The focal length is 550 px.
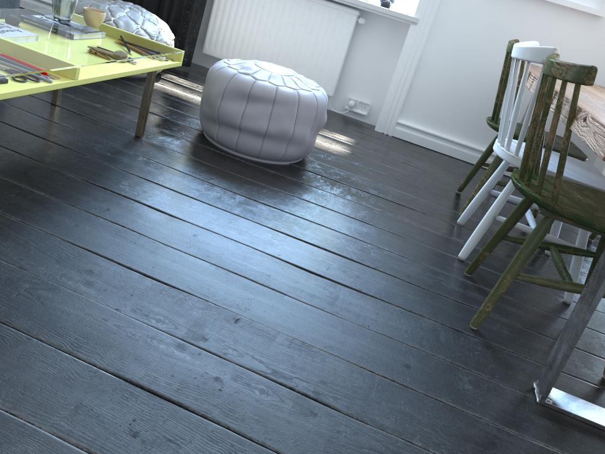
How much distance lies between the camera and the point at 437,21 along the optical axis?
3.31 metres

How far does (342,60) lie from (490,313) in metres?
2.24

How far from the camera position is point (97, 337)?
1222mm

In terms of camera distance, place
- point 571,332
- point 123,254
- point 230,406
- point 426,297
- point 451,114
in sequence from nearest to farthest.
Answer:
point 230,406
point 571,332
point 123,254
point 426,297
point 451,114

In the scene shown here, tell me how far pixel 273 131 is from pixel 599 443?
1582 mm

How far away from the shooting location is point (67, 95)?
2528mm

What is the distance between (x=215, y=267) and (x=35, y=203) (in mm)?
571

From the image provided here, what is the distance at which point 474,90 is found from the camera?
3.41m

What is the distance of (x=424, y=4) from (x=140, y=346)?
2832 mm

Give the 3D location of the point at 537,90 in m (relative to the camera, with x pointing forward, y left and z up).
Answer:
(1.86, -0.81, 0.47)

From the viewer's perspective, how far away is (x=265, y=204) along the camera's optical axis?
209 centimetres

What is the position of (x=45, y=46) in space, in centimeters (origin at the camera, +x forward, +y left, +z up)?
(826, 400, 279)

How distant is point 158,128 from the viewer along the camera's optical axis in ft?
8.17

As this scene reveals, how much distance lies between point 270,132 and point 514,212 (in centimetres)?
106

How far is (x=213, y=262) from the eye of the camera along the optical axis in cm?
163

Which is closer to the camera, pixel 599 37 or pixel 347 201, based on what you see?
pixel 347 201

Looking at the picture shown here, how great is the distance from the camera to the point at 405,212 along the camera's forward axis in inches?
95.8

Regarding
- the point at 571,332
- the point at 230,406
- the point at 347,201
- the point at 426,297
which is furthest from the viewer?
the point at 347,201

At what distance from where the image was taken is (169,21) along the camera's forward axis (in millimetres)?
3617

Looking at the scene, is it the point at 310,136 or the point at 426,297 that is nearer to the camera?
the point at 426,297

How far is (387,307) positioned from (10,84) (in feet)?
4.03

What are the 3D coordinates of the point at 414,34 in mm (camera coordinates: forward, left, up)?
(3352, -704, 1206)

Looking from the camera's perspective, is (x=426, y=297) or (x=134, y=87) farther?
(x=134, y=87)
